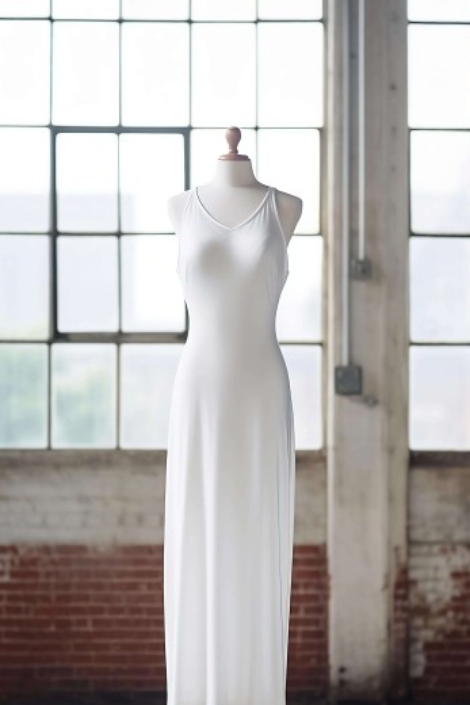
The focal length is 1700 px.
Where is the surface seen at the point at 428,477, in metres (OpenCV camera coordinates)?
(0.90, 0.58, 7.90)

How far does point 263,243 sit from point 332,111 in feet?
10.3

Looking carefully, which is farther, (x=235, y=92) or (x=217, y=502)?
(x=235, y=92)

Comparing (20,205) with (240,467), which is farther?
(20,205)

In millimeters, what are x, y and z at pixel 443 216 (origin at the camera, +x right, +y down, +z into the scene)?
(985, -643, 8032)

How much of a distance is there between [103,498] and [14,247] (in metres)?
1.24

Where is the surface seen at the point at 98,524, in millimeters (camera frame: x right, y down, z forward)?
(-631, 790, 7825)

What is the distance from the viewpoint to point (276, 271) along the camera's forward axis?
4.94m

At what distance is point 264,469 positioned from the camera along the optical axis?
15.7 feet

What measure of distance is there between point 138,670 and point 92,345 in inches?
59.7

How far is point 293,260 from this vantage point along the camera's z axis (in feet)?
26.3

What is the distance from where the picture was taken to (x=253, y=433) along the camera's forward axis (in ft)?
15.7

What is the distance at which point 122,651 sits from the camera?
25.6ft

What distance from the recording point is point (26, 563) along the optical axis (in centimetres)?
781

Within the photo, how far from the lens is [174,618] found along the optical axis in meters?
4.77

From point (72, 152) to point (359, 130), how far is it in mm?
1345

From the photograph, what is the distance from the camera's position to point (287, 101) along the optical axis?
802 centimetres

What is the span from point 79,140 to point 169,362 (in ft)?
3.69

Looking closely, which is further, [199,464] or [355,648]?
[355,648]

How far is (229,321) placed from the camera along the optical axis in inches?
190

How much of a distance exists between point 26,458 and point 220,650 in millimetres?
3273
